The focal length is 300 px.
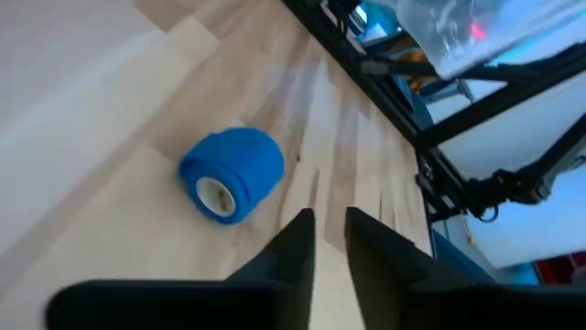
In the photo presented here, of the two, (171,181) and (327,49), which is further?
(327,49)

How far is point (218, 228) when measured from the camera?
0.704ft

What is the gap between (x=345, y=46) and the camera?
0.525 meters

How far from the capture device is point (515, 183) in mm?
642

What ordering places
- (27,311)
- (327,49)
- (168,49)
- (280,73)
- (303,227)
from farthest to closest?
(327,49)
(280,73)
(168,49)
(27,311)
(303,227)

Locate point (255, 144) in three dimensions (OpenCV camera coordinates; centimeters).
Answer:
(-2.8, -1.6, 20.7)

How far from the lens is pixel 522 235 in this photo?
2680mm

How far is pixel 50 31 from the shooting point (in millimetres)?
188

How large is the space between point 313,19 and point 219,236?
41.4 centimetres

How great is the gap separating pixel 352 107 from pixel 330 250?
10.60 inches

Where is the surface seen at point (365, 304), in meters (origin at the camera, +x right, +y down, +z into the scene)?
(0.019, 0.037, 0.080)

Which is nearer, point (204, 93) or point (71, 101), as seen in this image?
point (71, 101)

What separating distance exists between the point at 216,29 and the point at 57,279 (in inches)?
10.63

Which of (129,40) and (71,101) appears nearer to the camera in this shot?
(71,101)

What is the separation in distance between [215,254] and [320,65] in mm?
359

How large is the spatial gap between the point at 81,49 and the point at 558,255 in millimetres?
3582

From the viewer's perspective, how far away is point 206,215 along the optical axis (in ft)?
0.690

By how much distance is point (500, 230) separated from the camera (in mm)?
2753

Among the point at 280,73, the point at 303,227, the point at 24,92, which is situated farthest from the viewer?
the point at 280,73

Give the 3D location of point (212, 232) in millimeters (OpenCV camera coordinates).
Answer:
(-59, 46, 210)

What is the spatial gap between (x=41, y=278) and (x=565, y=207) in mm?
3341

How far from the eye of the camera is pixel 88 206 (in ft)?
0.529

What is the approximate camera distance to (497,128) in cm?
269.7
